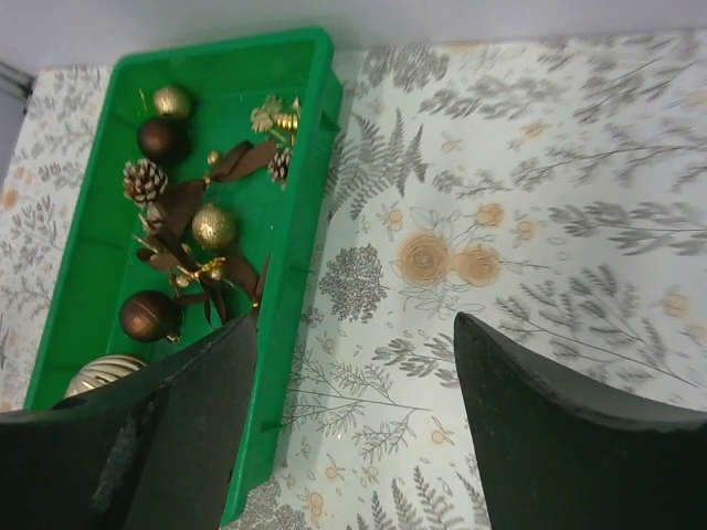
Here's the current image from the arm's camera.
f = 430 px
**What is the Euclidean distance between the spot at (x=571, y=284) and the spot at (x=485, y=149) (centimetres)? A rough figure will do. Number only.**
12

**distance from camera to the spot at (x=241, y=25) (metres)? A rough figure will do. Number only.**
0.39

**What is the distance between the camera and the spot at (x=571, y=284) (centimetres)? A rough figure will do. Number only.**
29

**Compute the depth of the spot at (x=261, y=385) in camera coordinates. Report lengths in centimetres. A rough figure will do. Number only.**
30

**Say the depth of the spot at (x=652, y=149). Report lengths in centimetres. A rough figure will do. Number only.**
28

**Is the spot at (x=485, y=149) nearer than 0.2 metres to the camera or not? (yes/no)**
No

